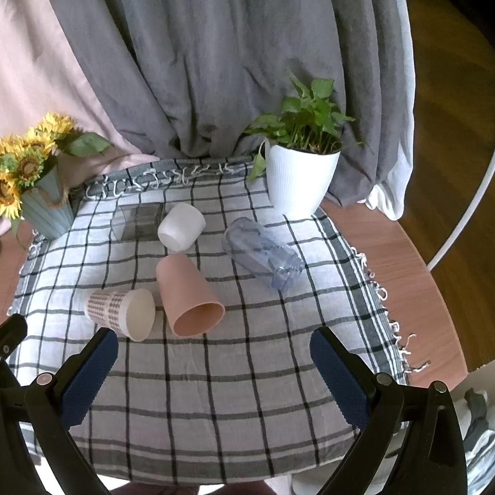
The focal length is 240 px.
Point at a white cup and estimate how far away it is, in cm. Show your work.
Location: (183, 224)
Opposite edges: (166, 216), (196, 239)
Size in pixels = √((196 - 166)² + (239 - 216)²) = 38 px
Actual size ≈ 6.4 cm
Distance = focal length × actual size / size in pixels = 240 × 6.4 / 38 = 40.4 cm
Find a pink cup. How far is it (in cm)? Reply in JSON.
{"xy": [192, 305], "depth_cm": 27.0}
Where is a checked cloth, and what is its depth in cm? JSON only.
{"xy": [234, 403], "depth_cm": 25.9}
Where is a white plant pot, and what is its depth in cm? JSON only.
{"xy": [300, 178], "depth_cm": 36.2}
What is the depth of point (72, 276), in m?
0.40
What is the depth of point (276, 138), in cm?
33.3
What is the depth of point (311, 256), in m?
0.39
